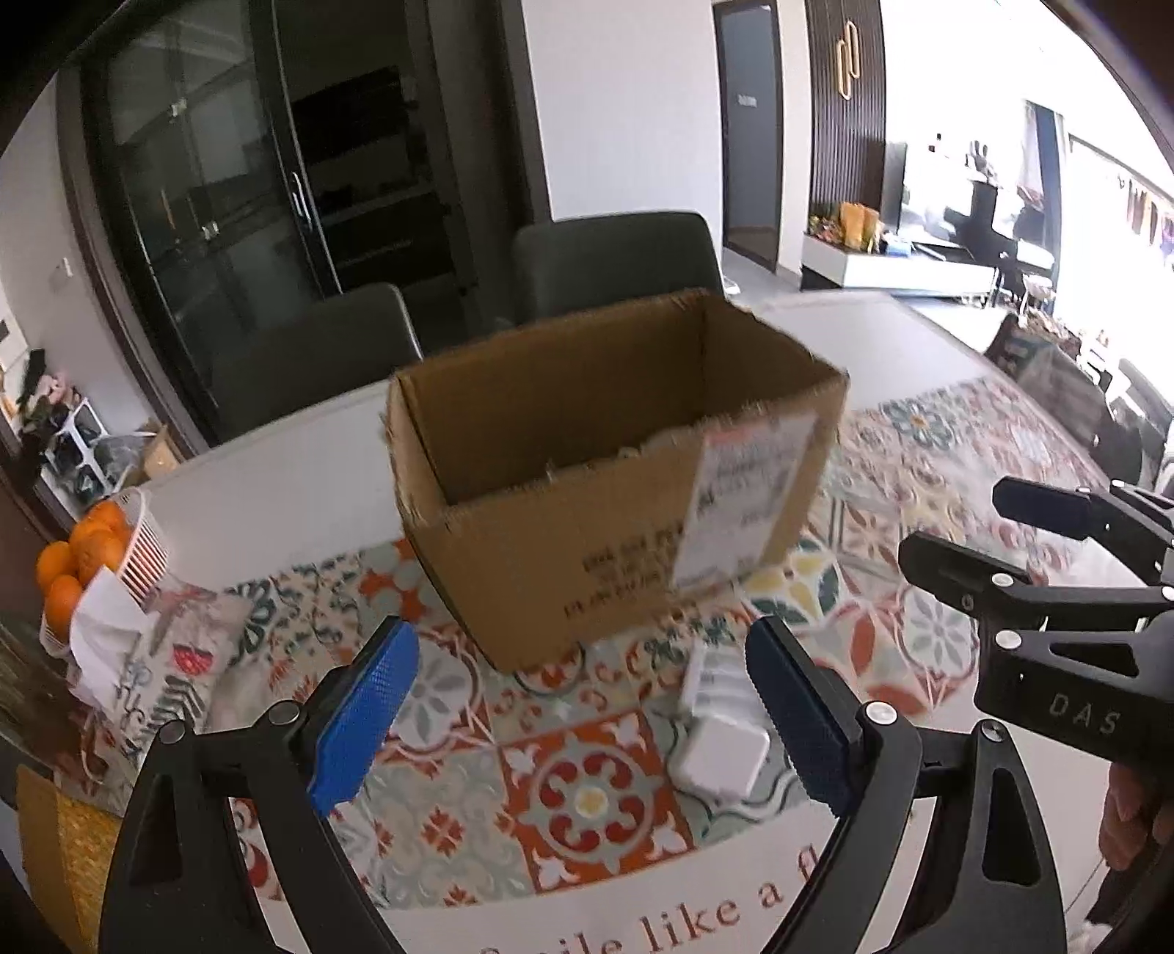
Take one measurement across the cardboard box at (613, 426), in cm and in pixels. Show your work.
True size ≈ 19.6 cm
Edges: (566, 318), (685, 592)
Size in the image = √((685 − 566)² + (592 − 318)²) = 299 px
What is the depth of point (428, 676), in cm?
28.3
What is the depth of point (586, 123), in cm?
98.4
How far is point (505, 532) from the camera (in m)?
0.18
